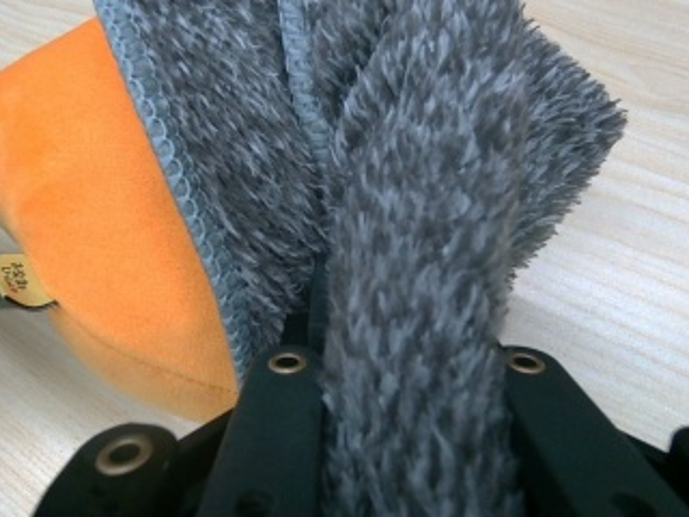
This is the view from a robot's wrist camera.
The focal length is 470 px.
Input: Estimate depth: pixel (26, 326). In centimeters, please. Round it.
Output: 20
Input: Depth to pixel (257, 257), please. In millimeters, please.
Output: 97
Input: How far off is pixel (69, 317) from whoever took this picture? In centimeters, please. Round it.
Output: 10
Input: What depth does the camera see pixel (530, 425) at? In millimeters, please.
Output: 62
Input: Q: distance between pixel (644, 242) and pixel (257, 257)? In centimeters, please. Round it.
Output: 16
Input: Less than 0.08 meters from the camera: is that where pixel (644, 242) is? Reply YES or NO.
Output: NO
